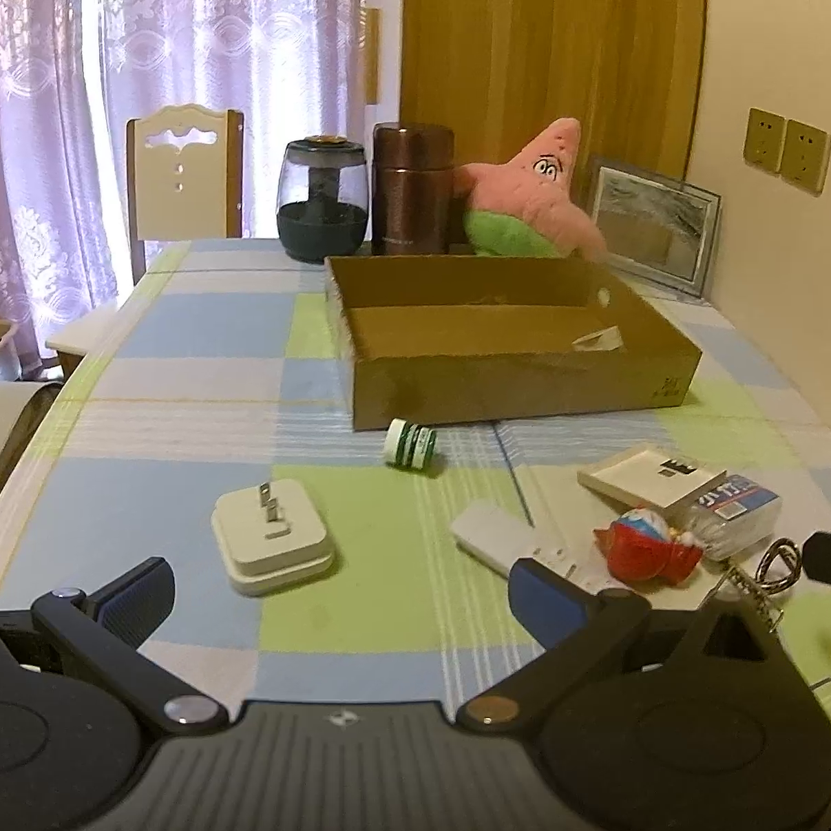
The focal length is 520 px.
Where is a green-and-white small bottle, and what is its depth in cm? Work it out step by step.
Position in the image: (412, 444)
Edge pixels: (384, 439), (433, 454)
Apparent span = √((433 - 384)² + (454 - 439)²) = 51 px
True span ≈ 3.6 cm
Distance from the camera = focal length · true span / apparent span = 520 · 3.6 / 51 = 36.7 cm
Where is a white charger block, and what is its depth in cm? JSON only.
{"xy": [274, 538], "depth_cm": 28.1}
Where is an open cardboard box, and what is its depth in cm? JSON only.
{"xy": [522, 392], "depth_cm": 39.0}
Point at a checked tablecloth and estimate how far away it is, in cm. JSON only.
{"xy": [192, 427], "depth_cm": 39.4}
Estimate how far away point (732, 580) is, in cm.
27.2
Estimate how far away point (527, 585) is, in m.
0.126
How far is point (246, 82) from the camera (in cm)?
124.1
